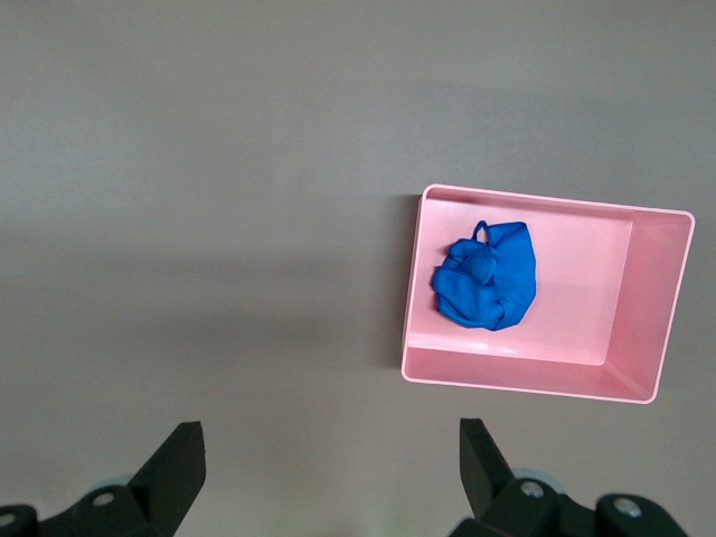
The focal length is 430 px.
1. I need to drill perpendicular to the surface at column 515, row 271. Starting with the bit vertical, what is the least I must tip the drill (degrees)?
16
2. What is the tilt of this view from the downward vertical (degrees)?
9
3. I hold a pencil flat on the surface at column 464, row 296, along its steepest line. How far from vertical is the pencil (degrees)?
72
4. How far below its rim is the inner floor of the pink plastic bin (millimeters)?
89
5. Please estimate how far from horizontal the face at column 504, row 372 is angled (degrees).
84
